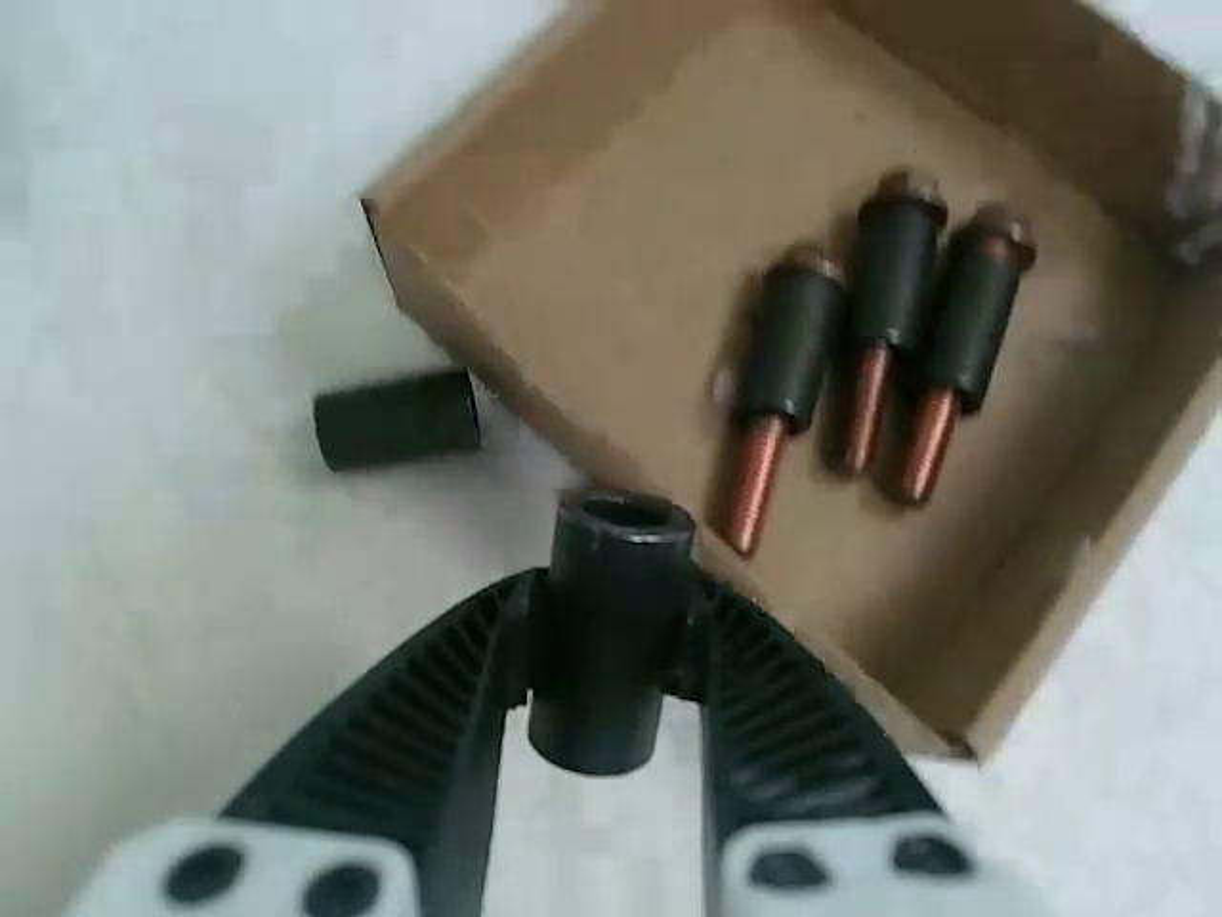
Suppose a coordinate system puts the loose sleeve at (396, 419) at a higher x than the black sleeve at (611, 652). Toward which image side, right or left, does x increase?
left
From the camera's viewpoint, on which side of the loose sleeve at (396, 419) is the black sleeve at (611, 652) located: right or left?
right
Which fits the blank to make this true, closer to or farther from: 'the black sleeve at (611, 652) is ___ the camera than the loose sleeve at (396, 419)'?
closer to
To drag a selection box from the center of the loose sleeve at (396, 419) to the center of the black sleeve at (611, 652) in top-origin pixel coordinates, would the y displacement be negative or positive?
positive
